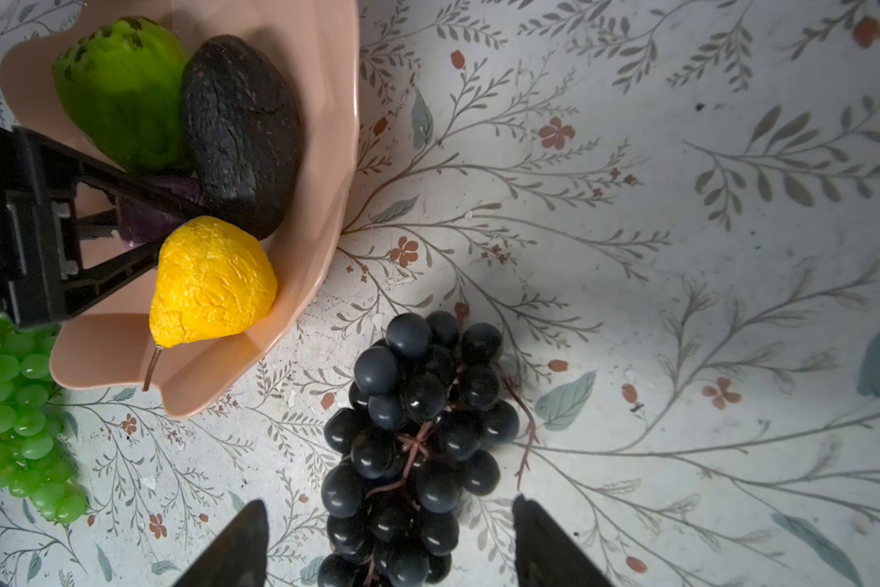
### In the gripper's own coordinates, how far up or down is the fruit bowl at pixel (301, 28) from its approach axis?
12.5 cm up.

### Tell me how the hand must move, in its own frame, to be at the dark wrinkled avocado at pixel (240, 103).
7.5 cm to the left, then 9.3 cm up, then 13.2 cm forward.

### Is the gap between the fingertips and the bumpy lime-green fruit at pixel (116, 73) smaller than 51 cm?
Yes.

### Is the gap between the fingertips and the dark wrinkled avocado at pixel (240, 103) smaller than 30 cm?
Yes.

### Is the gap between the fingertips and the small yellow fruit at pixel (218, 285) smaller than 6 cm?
No.

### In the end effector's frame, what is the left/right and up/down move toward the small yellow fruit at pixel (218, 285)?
8.0 cm to the left, then 2.6 cm up.

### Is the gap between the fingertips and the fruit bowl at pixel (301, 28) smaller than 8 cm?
No.

